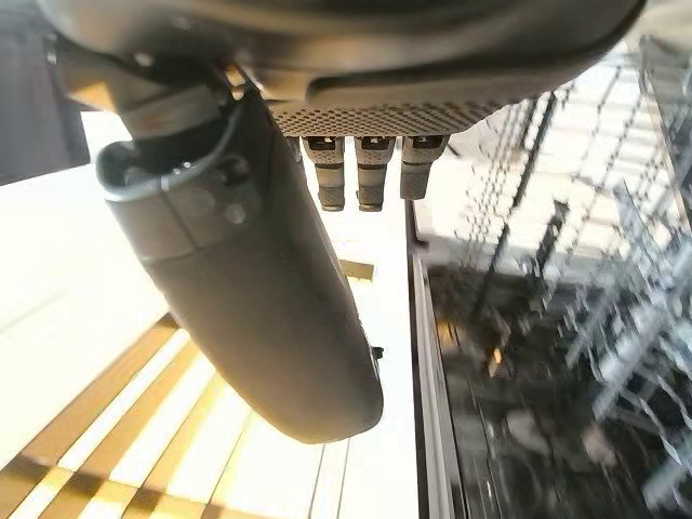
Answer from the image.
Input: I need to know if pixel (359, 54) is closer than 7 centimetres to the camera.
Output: Yes
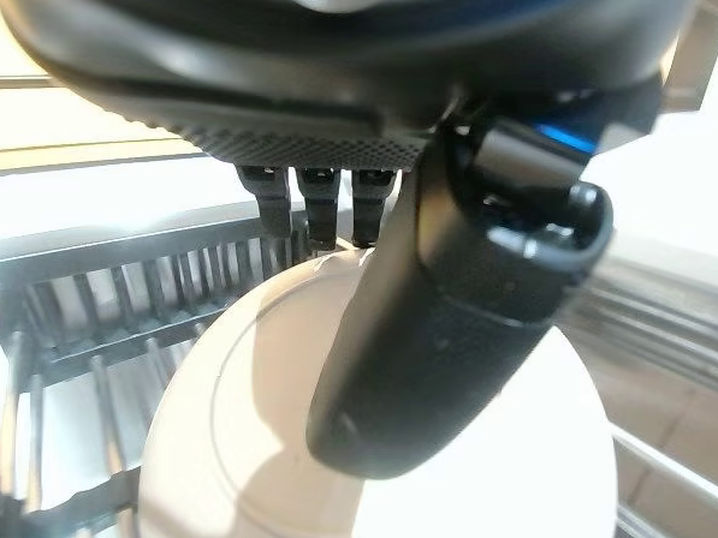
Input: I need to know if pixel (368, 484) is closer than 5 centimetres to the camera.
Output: No
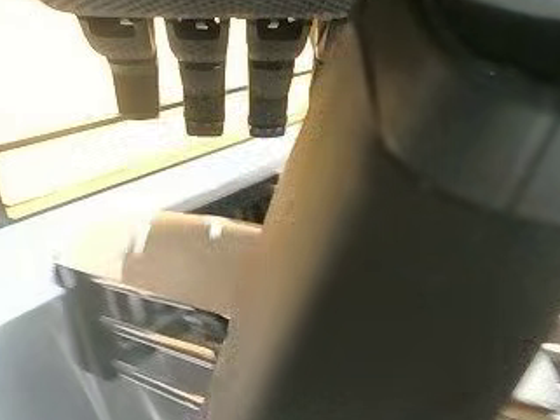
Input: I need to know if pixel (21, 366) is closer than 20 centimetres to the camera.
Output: No
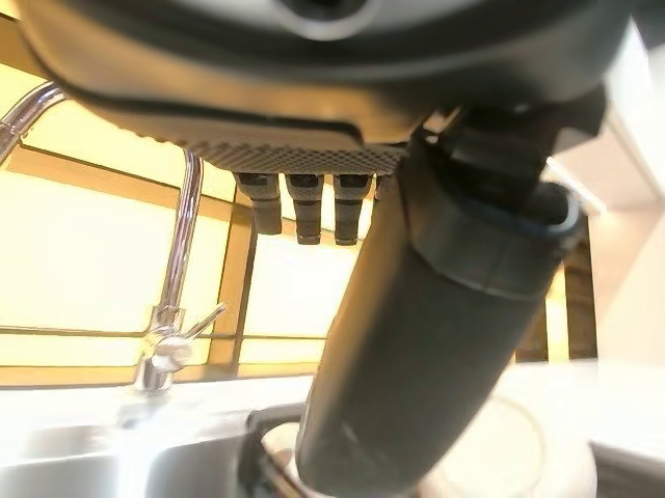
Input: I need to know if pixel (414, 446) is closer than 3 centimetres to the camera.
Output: No
